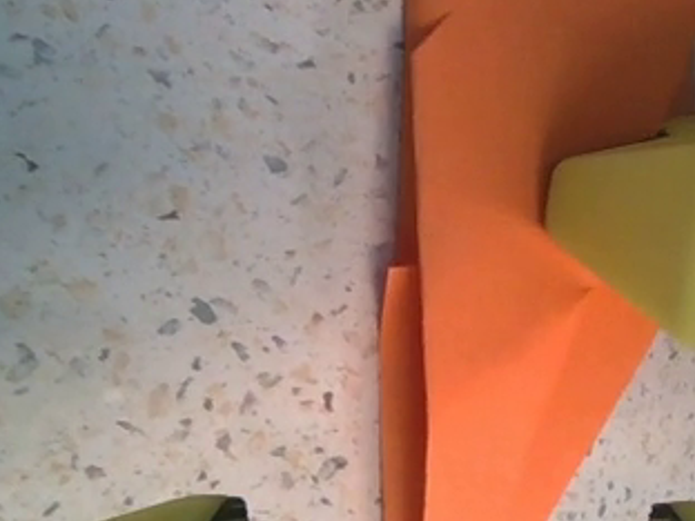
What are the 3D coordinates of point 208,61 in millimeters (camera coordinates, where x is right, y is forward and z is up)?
(-21, 136, 31)

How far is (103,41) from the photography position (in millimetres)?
126

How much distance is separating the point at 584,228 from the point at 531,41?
0.037m

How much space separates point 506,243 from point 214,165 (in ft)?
0.185

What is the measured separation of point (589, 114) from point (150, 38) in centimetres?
8.5

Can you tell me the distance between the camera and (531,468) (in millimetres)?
179

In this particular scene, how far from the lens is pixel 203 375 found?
0.460ft

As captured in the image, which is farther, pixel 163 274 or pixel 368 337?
pixel 368 337

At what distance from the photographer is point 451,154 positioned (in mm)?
154

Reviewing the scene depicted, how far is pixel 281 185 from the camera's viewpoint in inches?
5.70

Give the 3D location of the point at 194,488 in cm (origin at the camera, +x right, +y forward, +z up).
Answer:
(-2.4, 14.1, -3.6)

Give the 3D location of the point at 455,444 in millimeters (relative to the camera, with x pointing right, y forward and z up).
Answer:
(21, 167, -35)

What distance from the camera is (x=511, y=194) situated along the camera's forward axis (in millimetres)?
159

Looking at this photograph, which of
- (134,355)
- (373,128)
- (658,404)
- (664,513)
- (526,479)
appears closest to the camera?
(664,513)

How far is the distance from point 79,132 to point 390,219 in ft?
0.188

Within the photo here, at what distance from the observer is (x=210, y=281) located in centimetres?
13.9

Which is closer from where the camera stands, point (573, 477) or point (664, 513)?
point (664, 513)

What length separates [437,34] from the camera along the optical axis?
6.03 inches

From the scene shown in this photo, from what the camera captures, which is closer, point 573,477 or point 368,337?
point 368,337

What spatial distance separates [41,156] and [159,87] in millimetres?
20

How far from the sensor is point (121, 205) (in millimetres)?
130

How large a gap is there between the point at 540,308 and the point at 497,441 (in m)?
0.028

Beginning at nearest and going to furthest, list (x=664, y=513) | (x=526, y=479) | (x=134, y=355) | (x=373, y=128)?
(x=664, y=513) → (x=134, y=355) → (x=373, y=128) → (x=526, y=479)
